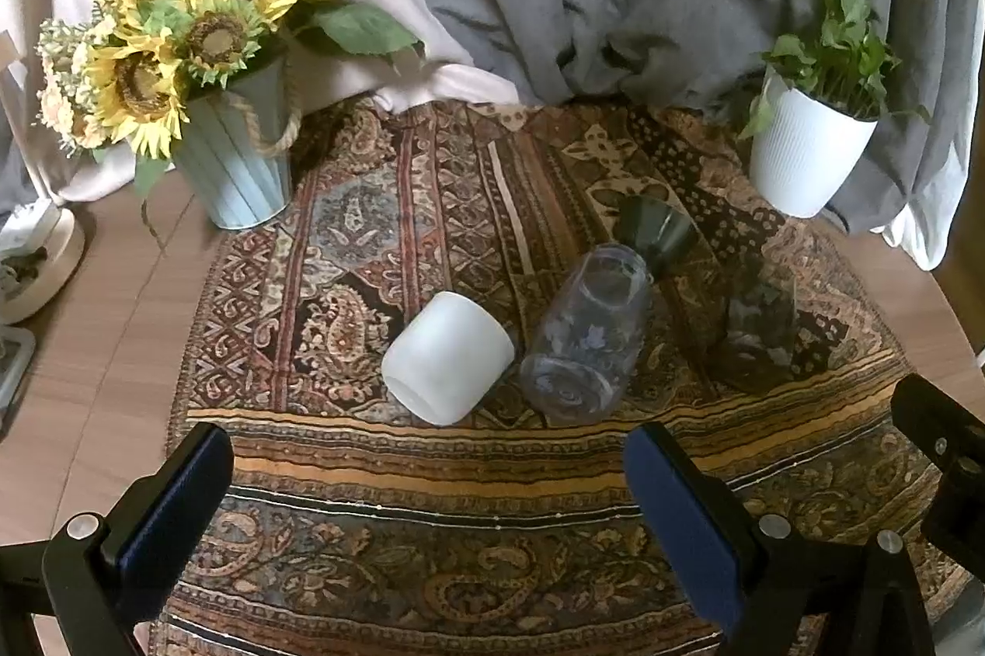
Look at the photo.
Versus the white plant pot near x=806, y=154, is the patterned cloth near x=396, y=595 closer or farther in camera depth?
closer
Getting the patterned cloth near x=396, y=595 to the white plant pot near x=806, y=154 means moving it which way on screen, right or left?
right
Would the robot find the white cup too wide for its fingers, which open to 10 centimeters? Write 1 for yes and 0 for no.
0
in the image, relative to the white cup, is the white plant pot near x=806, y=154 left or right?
right
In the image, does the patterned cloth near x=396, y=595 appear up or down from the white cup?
down
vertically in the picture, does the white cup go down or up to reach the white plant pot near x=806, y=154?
up
